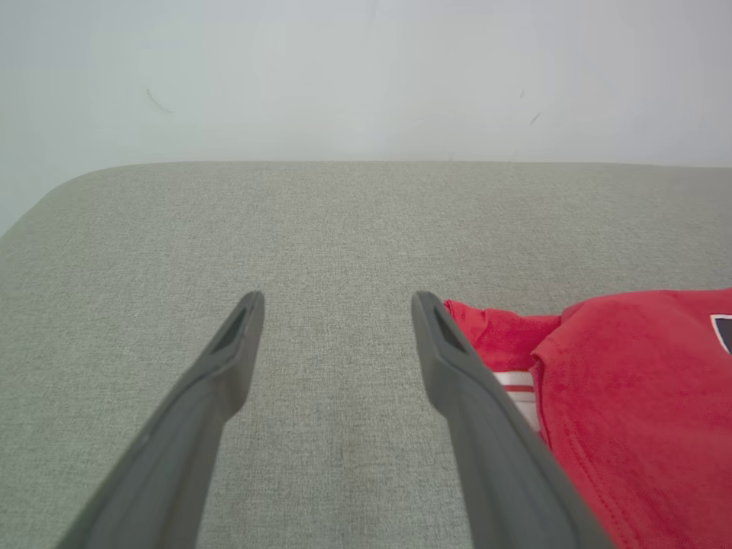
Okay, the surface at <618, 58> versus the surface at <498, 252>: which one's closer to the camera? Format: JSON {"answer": "surface at <498, 252>"}
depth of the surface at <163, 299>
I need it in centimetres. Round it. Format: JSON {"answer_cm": 26}
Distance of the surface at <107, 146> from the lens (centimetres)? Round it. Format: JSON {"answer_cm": 55}
